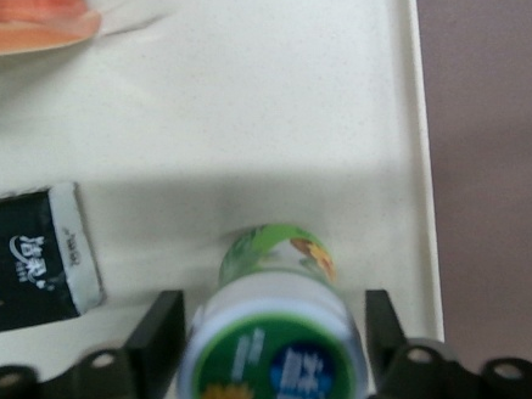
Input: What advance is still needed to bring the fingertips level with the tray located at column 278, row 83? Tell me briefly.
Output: The tray located at column 278, row 83 is 0.057 m ahead.
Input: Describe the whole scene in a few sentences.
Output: A white container with a green label and a green-and-white lid sits between the black jaws of a gripper, over a cream-white surface with a raised edge. A black packet with white lettering and a pale end lies to the left, and part of an orange-red item shows in the top left corner. A plain brownish-mauve surface runs along the right side.
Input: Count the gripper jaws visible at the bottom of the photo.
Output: There are two gripper jaws.
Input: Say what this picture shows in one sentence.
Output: A robot gripper's black jaws are positioned around a green-and-white container on a cream-white tray, with a black packet and an orange-red item partly in view.
